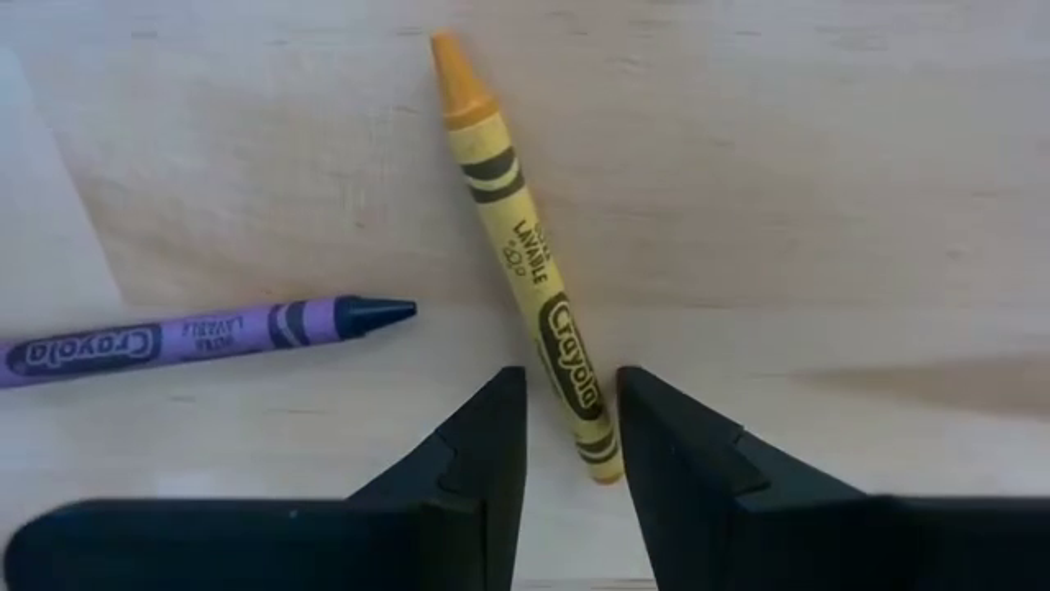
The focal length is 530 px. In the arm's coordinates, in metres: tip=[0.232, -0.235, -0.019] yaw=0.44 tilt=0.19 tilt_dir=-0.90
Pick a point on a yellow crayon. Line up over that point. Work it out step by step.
Yellow crayon: pixel (525, 255)
Going straight down, the gripper lands at: (577, 393)
Error right in the picture ≈ -0.011 m
Error up in the picture ≈ 0.034 m
Picture right, in the arm's axes = (cos(yaw), sin(yaw)) = (cos(0.44), sin(0.44)) = (0.905, 0.426)
Picture up, in the arm's axes = (-sin(yaw), cos(yaw)) = (-0.426, 0.905)
Move = error right × picture right + error up × picture up = -0.011 × (0.905, 0.426) + 0.034 × (-0.426, 0.905) = (-0.024, 0.026) m
Goal = tip + move = (0.232, -0.235) + (-0.024, 0.026) = (0.208, -0.209) m
Length of the move = √((-0.024)² + 0.026²) = 0.035 m
Lined up to begin with (within 0.02 m)? 0.035 ≥ 0.02, so no
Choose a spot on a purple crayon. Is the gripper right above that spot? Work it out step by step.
Purple crayon: pixel (207, 335)
Going straight down, the gripper lands at: (577, 393)
Error right in the picture ≈ -0.068 m
Error up in the picture ≈ 0.019 m
Picture right, in the arm's axes = (cos(yaw), sin(yaw)) = (cos(0.44), sin(0.44)) = (0.905, 0.426)
Picture up, in the arm's axes = (-sin(yaw), cos(yaw)) = (-0.426, 0.905)
Move = error right × picture right + error up × picture up = -0.068 × (0.905, 0.426) + 0.019 × (-0.426, 0.905) = (-0.070, -0.012) m
Goal = tip + move = (0.232, -0.235) + (-0.070, -0.012) = (0.162, -0.247) m
Length of the move = √((-0.070)² + (-0.012)²) = 0.071 m
Lined up (within 0.02 m)? 0.071 ≥ 0.02, so no
